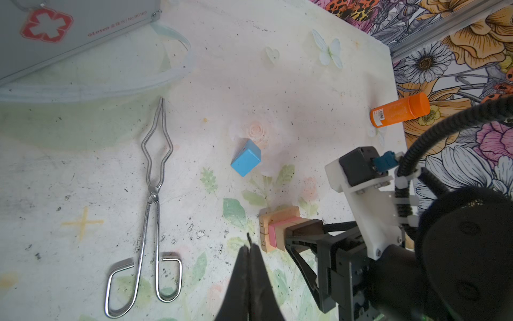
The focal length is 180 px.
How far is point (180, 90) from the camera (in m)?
0.26
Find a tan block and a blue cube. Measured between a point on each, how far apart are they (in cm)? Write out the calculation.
Tan block: at (275, 216), depth ≈ 28.8 cm
Blue cube: at (248, 158), depth ≈ 27.2 cm
Offset in the image plane ≈ 9.7 cm
Depth offset = 28.8 − 27.2 = 1.6 cm
Straight-line distance = √(offset in the image plane² + depth offset²) = √(9.7² + 1.6²) = 9.8 cm
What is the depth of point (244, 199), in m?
0.28
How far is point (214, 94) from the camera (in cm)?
28.4
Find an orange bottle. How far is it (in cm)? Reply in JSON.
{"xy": [408, 108], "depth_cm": 42.2}
